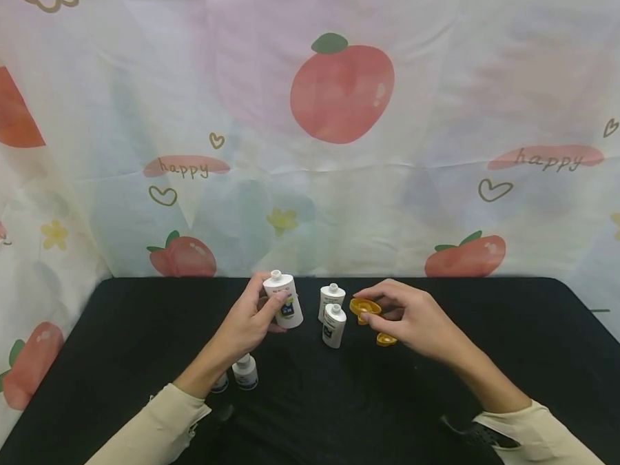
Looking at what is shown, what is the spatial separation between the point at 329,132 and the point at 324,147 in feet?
0.09

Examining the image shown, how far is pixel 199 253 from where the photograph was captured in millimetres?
710

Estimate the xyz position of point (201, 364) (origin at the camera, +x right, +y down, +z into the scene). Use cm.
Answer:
(-13.3, 18.1, 39.5)

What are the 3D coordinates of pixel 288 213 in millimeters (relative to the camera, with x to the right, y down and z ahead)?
(-42, -40, 630)

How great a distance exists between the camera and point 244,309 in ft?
1.44

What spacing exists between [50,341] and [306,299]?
49.7 cm

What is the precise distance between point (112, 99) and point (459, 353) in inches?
24.40

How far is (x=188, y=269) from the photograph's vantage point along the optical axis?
72.7 centimetres

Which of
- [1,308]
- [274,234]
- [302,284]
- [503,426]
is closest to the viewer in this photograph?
[503,426]

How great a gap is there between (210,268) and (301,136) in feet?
1.29

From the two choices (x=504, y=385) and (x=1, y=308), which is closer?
(x=504, y=385)

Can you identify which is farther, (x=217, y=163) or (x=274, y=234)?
(x=274, y=234)

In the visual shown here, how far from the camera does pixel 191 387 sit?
0.38m

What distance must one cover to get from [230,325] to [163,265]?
361mm

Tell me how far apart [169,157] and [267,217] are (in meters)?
0.21

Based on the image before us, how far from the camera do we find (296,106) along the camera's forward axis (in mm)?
496

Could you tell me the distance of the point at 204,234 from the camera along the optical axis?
0.68 meters

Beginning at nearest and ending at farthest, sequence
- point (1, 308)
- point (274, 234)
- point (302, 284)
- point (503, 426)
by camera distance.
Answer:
point (503, 426), point (1, 308), point (274, 234), point (302, 284)

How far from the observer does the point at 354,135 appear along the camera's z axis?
54.3 centimetres

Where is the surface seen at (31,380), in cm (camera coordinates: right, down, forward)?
(-47.0, 28.0, 49.7)

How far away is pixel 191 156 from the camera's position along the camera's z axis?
1.814 feet

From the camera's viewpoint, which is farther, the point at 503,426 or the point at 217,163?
the point at 217,163

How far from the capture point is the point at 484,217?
680 millimetres
